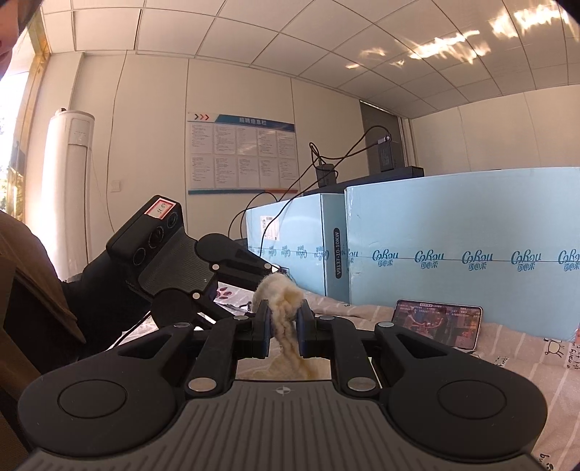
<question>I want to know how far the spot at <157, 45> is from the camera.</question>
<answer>Depth: 179 cm.</answer>
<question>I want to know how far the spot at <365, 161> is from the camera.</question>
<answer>Roughly 340 cm from the viewpoint.</answer>
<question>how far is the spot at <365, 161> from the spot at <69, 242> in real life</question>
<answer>Close to 339 cm.</answer>
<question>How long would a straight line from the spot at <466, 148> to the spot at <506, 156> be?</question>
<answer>Close to 67 cm.</answer>
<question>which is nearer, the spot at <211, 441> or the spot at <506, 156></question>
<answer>It's the spot at <211, 441>.</answer>
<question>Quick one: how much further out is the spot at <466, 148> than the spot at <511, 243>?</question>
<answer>It's 284 cm farther away.</answer>
